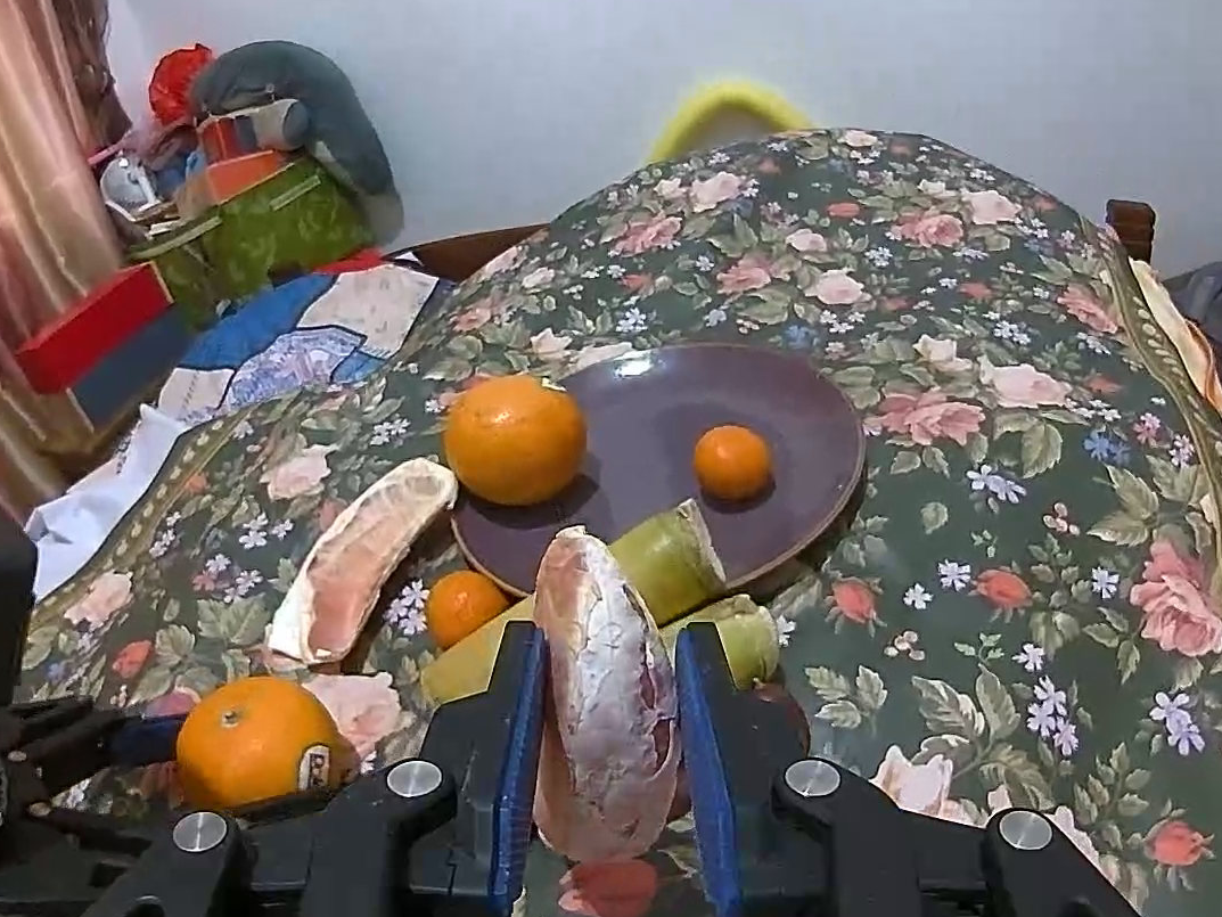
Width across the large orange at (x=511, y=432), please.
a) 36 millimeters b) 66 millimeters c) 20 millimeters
b) 66 millimeters
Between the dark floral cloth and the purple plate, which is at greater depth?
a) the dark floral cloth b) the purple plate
b) the purple plate
